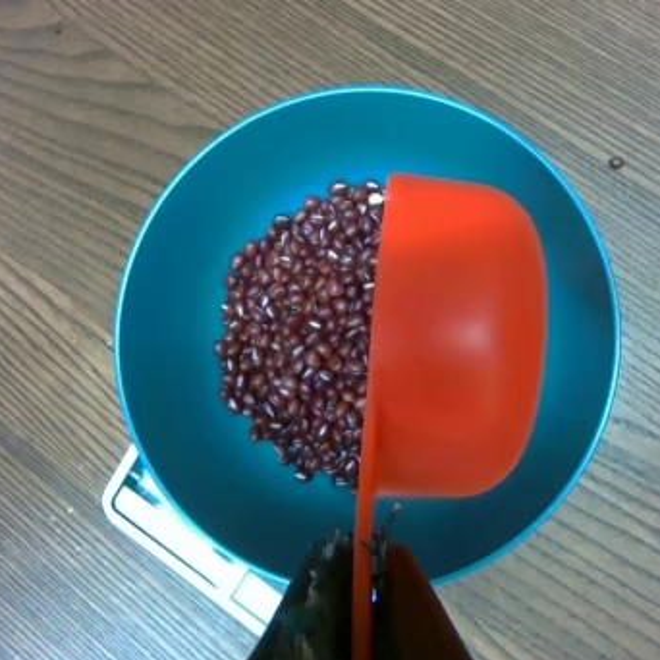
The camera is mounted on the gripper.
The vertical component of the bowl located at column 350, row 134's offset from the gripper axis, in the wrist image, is 4.6 centimeters up.
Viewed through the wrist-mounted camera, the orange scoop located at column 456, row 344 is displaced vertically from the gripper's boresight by 3.1 centimeters up.
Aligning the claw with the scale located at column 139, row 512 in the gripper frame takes 11.4 centimeters left and 12.4 centimeters down.
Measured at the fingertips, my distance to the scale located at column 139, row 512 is 23.5 centimeters.
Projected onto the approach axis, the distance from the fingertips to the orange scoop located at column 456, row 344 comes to 1.6 centimeters.
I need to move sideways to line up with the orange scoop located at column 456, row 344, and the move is 1.2 centimeters right.
